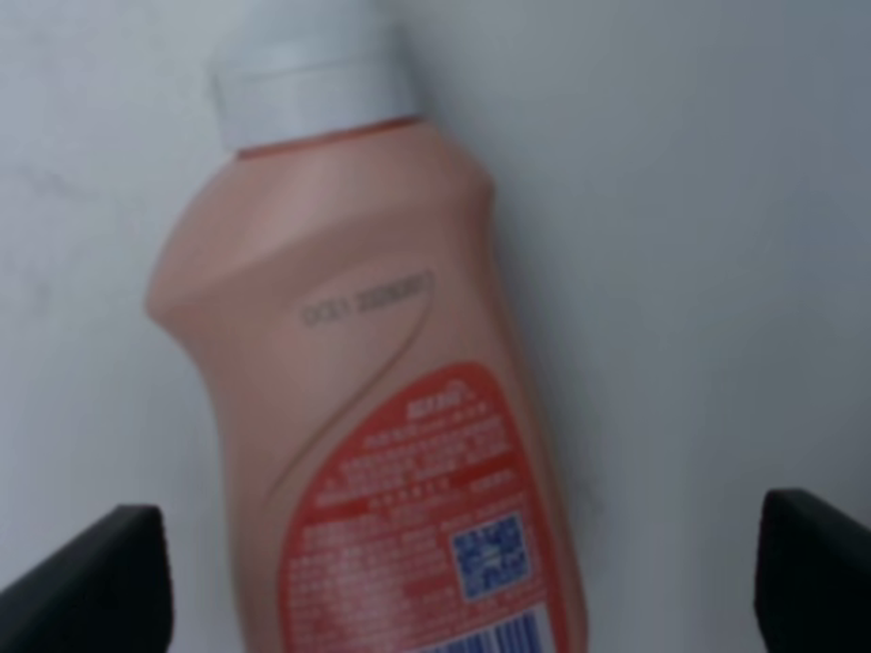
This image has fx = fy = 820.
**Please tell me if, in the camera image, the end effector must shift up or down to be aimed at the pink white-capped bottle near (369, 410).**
Go up.

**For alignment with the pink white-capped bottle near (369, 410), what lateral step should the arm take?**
0.013 m to the left, more or less.

